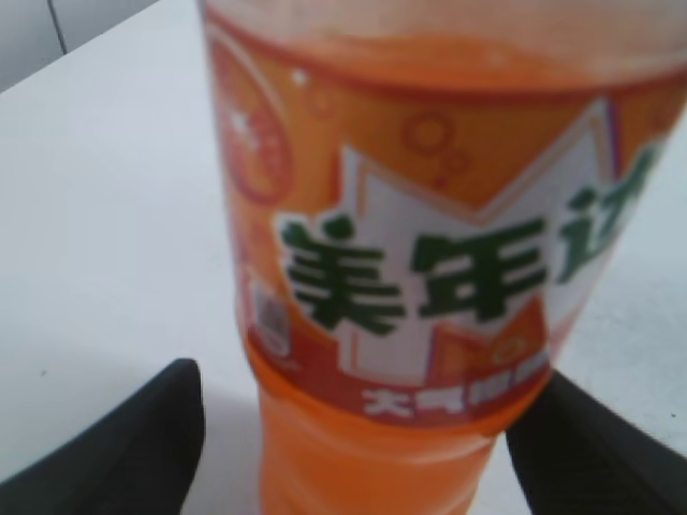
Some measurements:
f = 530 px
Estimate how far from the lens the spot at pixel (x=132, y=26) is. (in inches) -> About 16.4 inches
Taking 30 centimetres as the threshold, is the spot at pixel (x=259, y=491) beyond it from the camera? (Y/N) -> N
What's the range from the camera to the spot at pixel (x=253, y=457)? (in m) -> About 0.180 metres
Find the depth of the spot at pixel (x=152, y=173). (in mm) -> About 287 millimetres
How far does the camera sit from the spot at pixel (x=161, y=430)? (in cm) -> About 9.6 centimetres
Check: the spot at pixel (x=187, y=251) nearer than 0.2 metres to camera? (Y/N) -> N
